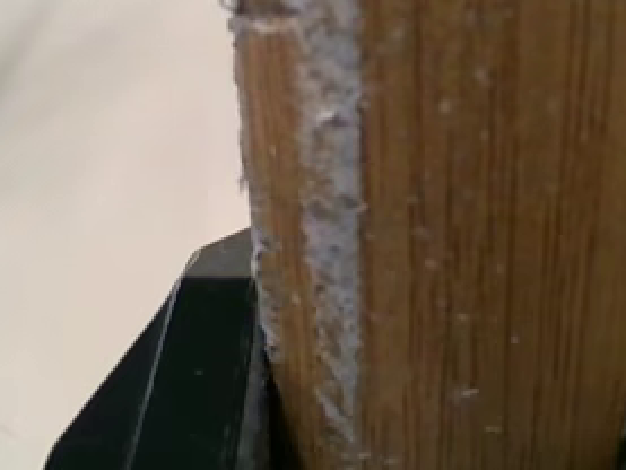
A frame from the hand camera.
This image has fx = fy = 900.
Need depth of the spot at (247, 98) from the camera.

About 6.4 cm

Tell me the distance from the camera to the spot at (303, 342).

About 6.4 cm

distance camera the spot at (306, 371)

About 6.5 cm

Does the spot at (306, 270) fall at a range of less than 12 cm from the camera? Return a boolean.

True

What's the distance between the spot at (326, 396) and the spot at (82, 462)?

About 1.8 cm

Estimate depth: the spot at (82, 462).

About 6.4 cm

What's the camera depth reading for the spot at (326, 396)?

About 6.4 cm

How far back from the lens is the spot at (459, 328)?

About 5.9 cm

